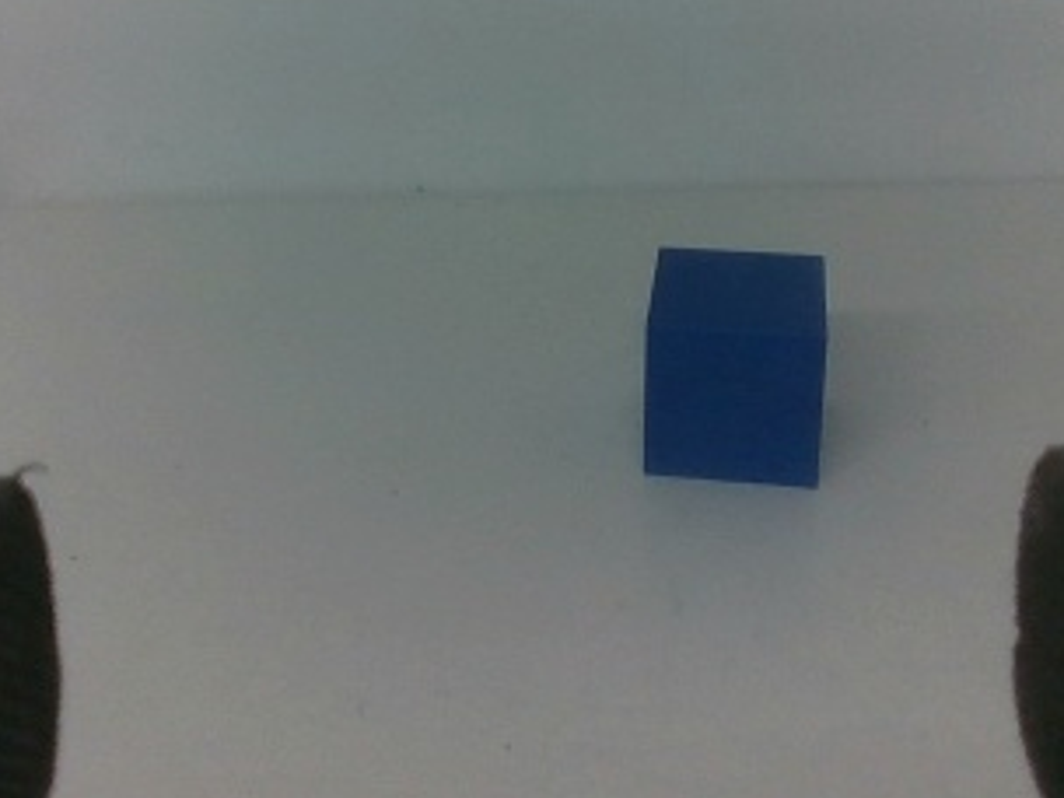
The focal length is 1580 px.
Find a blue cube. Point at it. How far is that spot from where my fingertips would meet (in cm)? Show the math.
Where the fingertips would meet: at (550, 560), depth ≈ 11.9 cm
Blue cube: at (736, 316), depth ≈ 45.2 cm
Forward = object depth - fingertip depth = 45.2 - 11.9 = 33.3 cm
Right of the fingertips ≈ 6.4 cm
Down from the fingertips ≈ 1.1 cm
Total distance = sqrt(forward^2 + right^2 + down^2) = sqrt(33.3^2 + 6.4^2 + 1.1^2) = 33.9 cm
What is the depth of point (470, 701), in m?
0.386
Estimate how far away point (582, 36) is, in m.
0.616
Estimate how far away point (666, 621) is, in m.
0.408
